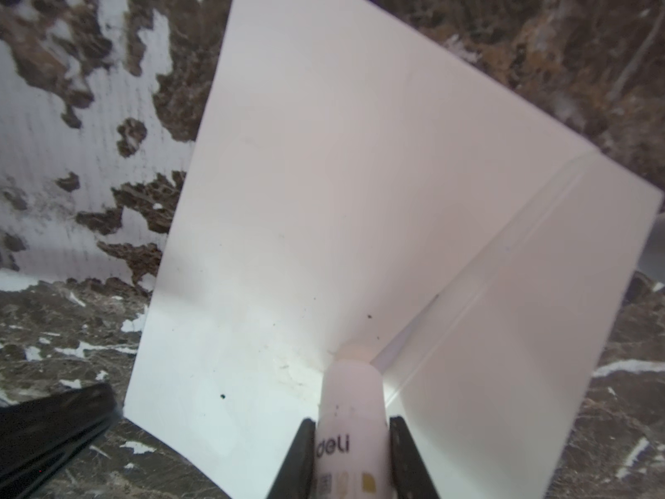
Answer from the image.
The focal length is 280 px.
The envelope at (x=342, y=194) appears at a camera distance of 105 mm.
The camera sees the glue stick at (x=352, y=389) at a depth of 90 mm.
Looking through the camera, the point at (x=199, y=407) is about 159 mm away.
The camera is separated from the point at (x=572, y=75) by 87 mm.
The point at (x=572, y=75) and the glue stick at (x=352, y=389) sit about 120 mm from each other.
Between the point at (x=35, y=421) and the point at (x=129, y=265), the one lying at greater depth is the point at (x=129, y=265).
